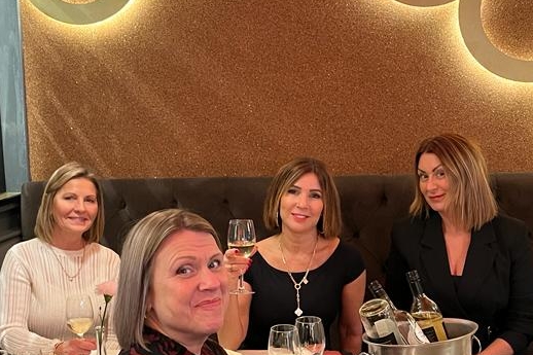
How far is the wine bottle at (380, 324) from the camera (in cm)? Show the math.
Endpoints: (370, 299), (388, 344)
Actual size ≈ 11.0 cm
Size in pixels = sqrt((388 - 370)^2 + (344 - 299)^2) = 48 px
Focal length ≈ 810 px
Distance = focal length * actual size / size in pixels = 810 * 11.0 / 48 = 185.6 cm
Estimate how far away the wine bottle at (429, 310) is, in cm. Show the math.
Endpoints: (406, 273), (445, 340)
Actual size ≈ 19.7 cm
Size in pixels = sqrt((445 - 406)^2 + (340 - 273)^2) = 78 px
Distance = focal length * actual size / size in pixels = 810 * 19.7 / 78 = 204.6 cm
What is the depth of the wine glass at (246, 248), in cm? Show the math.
Endpoints: (241, 218), (241, 289)
Actual size ≈ 22.1 cm
Size in pixels = 289 - 218 = 71 px
Distance = focal length * actual size / size in pixels = 810 * 22.1 / 71 = 252.1 cm
